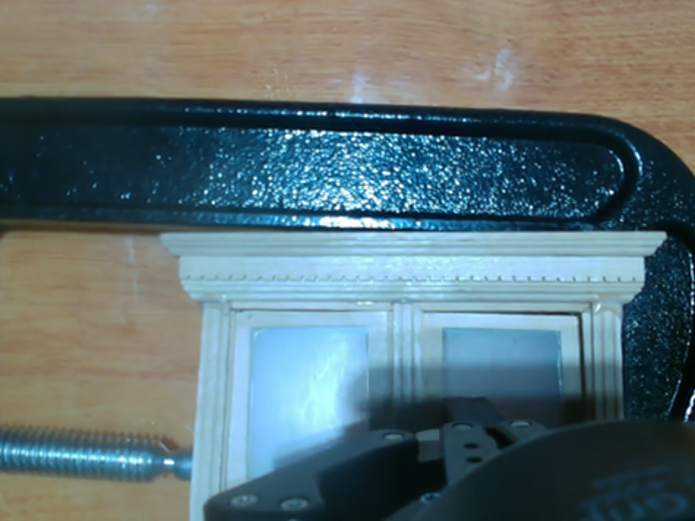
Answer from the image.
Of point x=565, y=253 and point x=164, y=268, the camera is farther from point x=164, y=268.
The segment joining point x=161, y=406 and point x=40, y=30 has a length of 147 millimetres.
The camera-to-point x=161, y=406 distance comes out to 241 millimetres.
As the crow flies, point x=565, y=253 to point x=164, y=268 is 141 millimetres.
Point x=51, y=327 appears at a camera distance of 244 millimetres.
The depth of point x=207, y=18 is 250 millimetres.
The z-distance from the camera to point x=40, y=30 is 250 millimetres.
